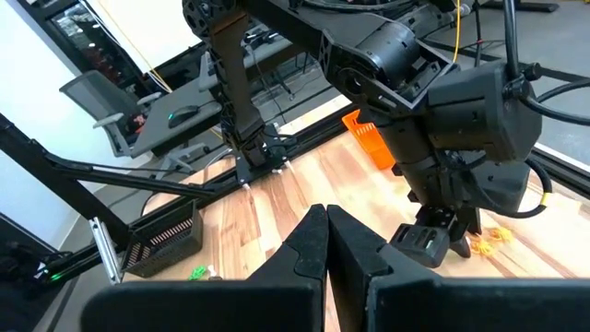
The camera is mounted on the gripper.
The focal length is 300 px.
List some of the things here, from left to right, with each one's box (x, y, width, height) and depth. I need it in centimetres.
1. black office chair: [60, 70, 101, 87]; 255.4 cm
2. black plastic basket: [122, 203, 81, 75]; 63.6 cm
3. gray desk: [131, 78, 90, 80]; 105.5 cm
4. black computer mouse: [168, 106, 32, 23]; 103.0 cm
5. green plastic object: [189, 266, 18, 14]; 53.3 cm
6. yellow object: [490, 227, 23, 16]; 36.2 cm

